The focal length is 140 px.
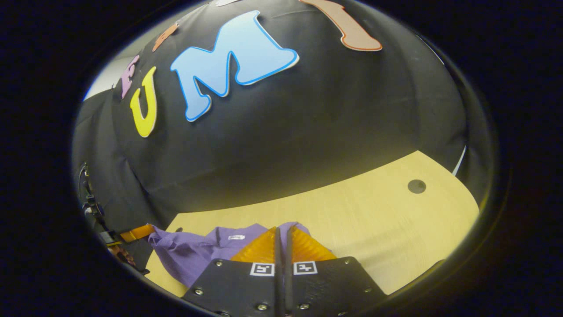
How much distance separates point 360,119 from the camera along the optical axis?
283 mm

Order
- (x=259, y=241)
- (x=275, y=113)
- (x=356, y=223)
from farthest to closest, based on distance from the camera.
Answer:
(x=275, y=113), (x=356, y=223), (x=259, y=241)

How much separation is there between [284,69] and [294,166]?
0.871 ft

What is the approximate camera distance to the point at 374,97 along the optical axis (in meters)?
0.250

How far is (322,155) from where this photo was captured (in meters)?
0.339

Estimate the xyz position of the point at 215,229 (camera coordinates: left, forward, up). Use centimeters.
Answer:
(20.9, 36.1, -23.9)

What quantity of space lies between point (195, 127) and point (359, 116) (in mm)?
436

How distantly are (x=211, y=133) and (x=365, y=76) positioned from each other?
0.428 m

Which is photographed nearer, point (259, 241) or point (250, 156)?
point (259, 241)

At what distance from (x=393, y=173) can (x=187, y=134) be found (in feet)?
2.002

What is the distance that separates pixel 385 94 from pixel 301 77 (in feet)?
0.716

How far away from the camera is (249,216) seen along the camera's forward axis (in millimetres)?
397

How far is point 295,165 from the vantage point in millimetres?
360

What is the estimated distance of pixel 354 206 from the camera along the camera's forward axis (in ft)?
0.899

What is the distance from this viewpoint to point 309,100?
0.275m

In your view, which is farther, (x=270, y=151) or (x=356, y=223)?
(x=270, y=151)

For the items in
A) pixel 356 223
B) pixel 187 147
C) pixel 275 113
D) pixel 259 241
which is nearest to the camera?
pixel 259 241

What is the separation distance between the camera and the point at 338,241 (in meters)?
0.213

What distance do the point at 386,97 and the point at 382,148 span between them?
15.5 cm

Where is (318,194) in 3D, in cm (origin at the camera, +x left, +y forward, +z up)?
(-9.9, 36.6, -10.0)

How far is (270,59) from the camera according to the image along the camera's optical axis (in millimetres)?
222

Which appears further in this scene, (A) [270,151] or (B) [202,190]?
(B) [202,190]

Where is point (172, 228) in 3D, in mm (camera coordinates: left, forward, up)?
(553, 469, -378)
